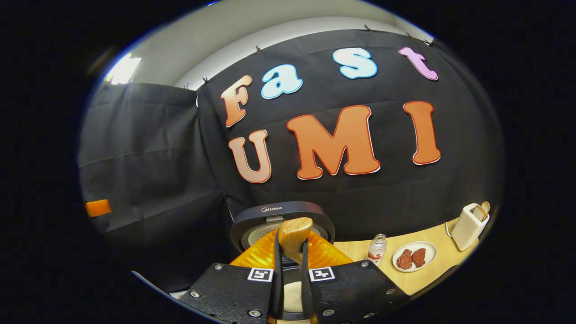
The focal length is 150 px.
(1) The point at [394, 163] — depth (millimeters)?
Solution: 477 mm
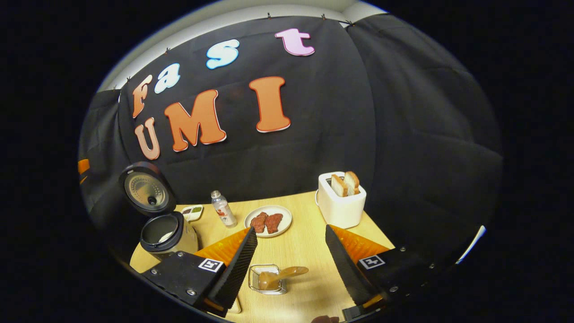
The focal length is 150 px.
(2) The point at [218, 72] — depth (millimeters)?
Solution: 516 mm
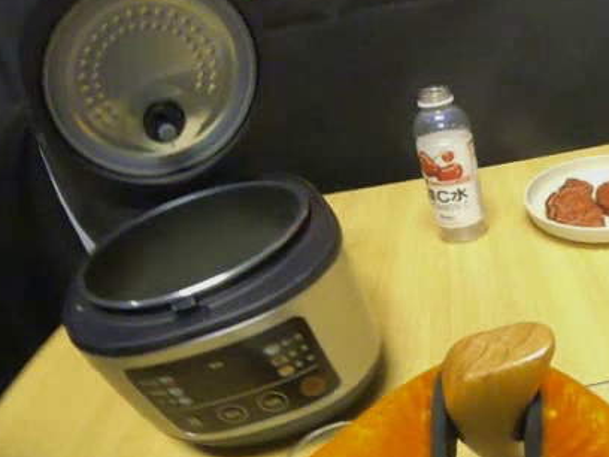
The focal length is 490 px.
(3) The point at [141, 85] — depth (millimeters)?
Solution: 411 mm
